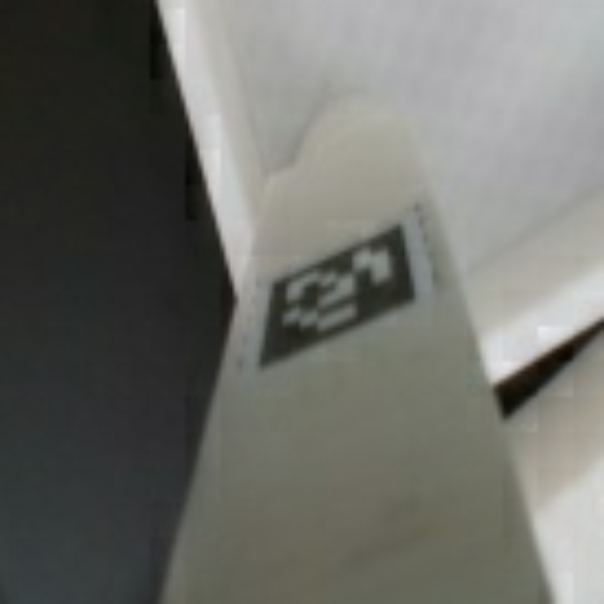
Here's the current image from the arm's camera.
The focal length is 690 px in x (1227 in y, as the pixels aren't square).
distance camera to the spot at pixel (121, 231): 18.1 centimeters.
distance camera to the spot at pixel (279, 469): 7.0 centimeters.
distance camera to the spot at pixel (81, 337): 18.7 centimeters.
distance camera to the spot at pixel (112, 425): 19.1 centimeters.
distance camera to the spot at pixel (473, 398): 6.7 centimeters.
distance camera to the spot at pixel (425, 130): 17.1 centimeters.
